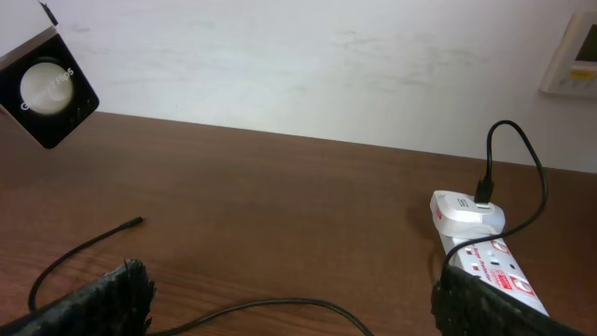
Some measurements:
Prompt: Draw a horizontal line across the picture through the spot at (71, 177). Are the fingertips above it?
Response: no

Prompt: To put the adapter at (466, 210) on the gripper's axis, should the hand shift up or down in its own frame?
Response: down

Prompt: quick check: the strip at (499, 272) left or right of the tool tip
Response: right

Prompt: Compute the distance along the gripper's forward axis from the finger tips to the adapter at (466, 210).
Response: 21.8 centimeters

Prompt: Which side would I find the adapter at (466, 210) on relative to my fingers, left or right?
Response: right

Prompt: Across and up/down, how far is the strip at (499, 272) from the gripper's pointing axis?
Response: 20.4 centimeters right / 15.0 centimeters down

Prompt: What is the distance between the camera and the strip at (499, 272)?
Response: 30.1 centimeters

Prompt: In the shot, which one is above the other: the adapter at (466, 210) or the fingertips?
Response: the adapter at (466, 210)

